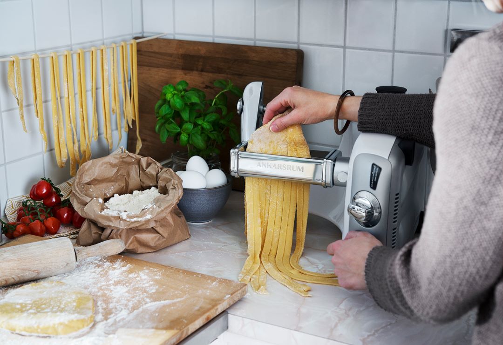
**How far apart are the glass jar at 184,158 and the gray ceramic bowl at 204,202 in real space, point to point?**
0.15m

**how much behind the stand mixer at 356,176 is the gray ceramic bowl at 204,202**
0.29m

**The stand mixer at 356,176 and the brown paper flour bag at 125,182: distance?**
0.52m

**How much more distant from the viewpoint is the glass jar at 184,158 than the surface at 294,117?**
0.27m

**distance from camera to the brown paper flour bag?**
1.76m

